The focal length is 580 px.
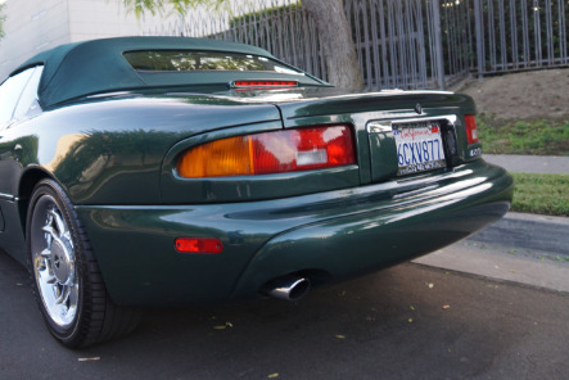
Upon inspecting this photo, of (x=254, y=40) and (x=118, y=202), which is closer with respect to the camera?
(x=118, y=202)

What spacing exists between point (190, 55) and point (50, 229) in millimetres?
1283

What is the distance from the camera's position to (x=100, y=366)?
2.42 metres

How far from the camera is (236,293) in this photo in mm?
2053

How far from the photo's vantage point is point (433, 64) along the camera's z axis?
403 inches

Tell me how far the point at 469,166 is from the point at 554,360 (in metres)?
0.94

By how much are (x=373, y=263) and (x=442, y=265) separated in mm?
1689

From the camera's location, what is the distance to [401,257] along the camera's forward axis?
2.30m

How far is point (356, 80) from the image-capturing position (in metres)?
9.57

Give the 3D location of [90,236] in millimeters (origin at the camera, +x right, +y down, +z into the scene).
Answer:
(-784, 190, 2301)

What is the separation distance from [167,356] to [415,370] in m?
1.04

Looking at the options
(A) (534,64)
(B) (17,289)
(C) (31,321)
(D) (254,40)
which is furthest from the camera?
(D) (254,40)

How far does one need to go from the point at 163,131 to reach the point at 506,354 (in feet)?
5.40

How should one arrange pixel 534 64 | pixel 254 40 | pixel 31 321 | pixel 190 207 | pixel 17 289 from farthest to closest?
pixel 254 40 → pixel 534 64 → pixel 17 289 → pixel 31 321 → pixel 190 207

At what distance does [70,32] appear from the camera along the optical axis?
86.5 ft

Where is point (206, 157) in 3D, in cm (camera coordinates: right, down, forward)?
(-28, -12, 206)

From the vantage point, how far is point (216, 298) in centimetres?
210

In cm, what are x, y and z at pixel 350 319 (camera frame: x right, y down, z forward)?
(32, 63, 284)

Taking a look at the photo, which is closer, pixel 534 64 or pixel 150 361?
pixel 150 361

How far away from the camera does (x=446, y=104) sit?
277cm

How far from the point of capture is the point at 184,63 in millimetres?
3191

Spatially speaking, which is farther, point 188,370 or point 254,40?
point 254,40

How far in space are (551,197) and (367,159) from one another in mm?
2622
